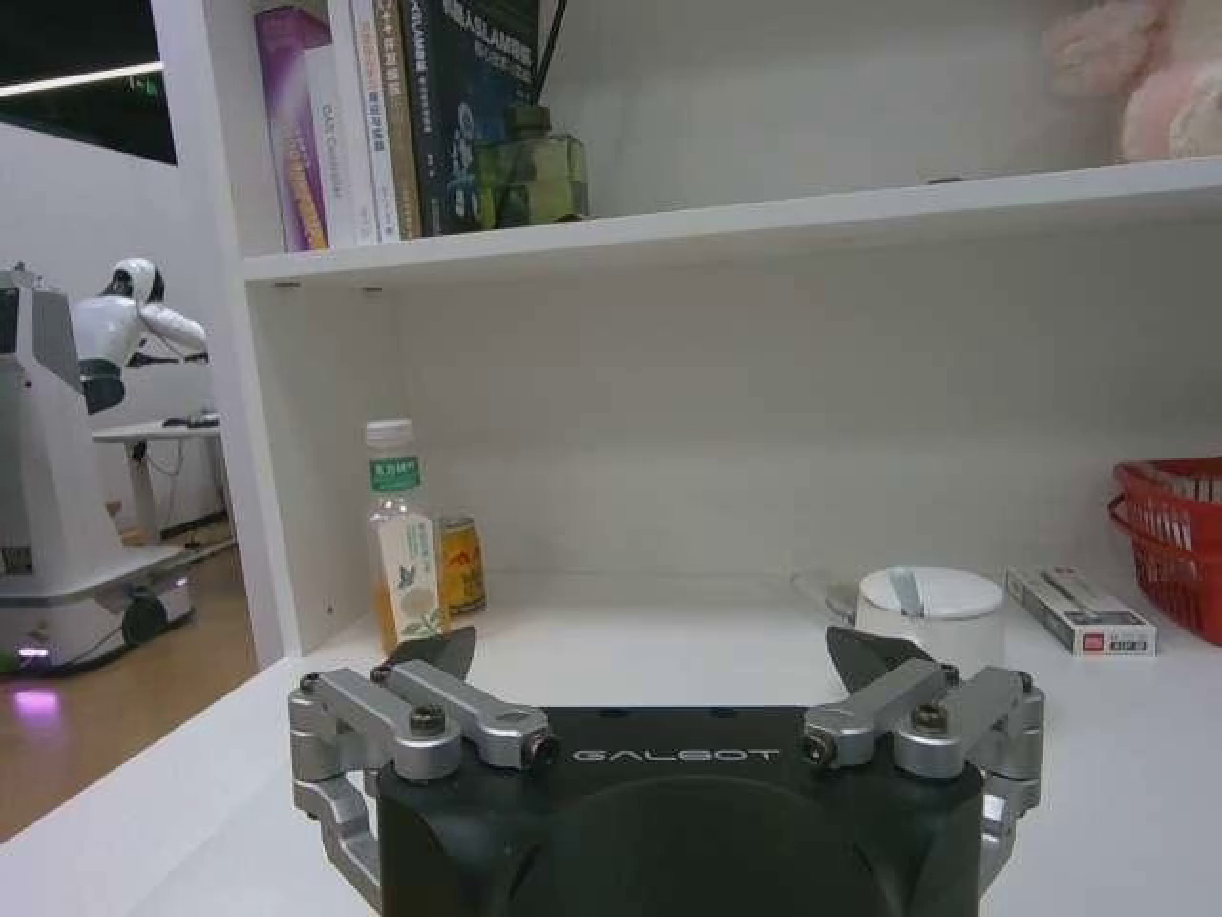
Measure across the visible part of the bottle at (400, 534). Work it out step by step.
Physical size ≈ 5.3 cm
Opposite edges: (369, 538), (433, 530)
Apparent size = √((433 - 369)² + (538 - 530)²) = 64 px
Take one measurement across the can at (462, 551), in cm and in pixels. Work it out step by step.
Physical size ≈ 9.2 cm
Opposite edges: (461, 516), (464, 611)
Apparent size = √((464 - 461)² + (611 - 516)²) = 95 px
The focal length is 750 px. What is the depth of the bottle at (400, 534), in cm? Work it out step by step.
Distance from the camera = focal length · physical size / apparent size = 750 · 5.3 / 64 = 62.1 cm
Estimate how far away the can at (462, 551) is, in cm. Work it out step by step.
Distance from the camera = focal length · physical size / apparent size = 750 · 9.2 / 95 = 72.6 cm
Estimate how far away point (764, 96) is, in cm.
71.1
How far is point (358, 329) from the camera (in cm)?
76.2
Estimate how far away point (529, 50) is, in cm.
73.4
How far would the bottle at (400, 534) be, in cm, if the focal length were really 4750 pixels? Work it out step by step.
Distance from the camera = focal length · physical size / apparent size = 4750 · 5.3 / 64 = 393.4 cm
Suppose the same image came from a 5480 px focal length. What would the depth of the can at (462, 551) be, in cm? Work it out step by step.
Distance from the camera = focal length · physical size / apparent size = 5480 · 9.2 / 95 = 530.7 cm
